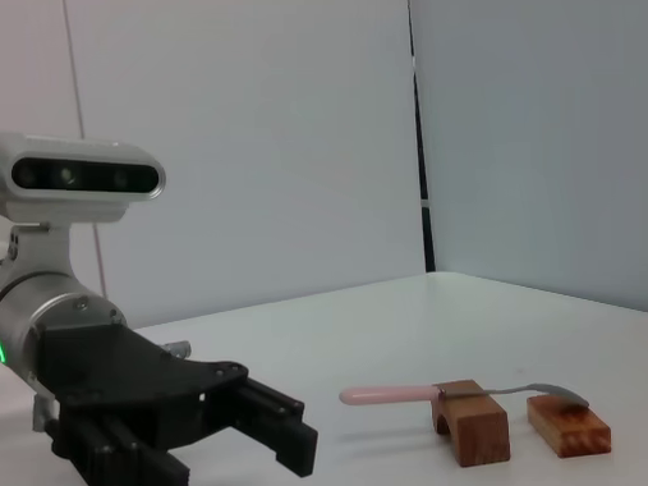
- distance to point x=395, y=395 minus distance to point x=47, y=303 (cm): 6.9
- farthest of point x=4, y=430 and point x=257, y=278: point x=257, y=278
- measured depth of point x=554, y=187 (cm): 81.0
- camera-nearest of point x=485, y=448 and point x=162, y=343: point x=485, y=448
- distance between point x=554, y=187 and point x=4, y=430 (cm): 56.2
